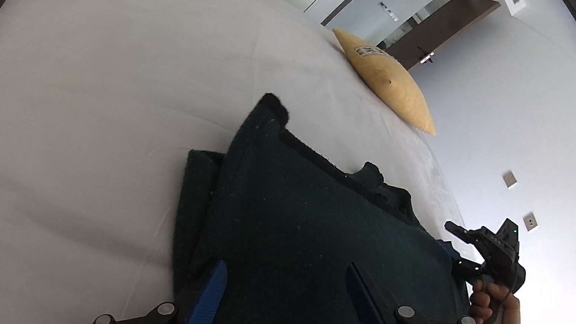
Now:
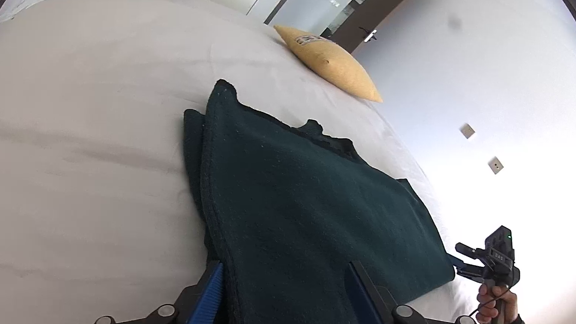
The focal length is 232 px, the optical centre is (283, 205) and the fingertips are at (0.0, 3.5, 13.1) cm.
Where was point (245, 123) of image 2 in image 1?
[281, 170]
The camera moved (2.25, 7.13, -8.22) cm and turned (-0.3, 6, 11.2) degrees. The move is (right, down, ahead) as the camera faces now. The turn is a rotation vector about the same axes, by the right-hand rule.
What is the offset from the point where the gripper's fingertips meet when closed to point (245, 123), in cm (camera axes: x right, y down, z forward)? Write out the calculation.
Same point in image 1: (281, 170)
Lens distortion: too large to triangulate
Depth ≈ 25.2 cm
Right of the camera ≈ -4.5 cm
Down from the camera ≈ -9.4 cm
Offset = (right, down, depth) - fingertips = (-4.5, -9.4, 25.2) - (0.0, 3.5, 13.1) = (-4.5, -12.9, 12.1) cm
Between the fingers? no
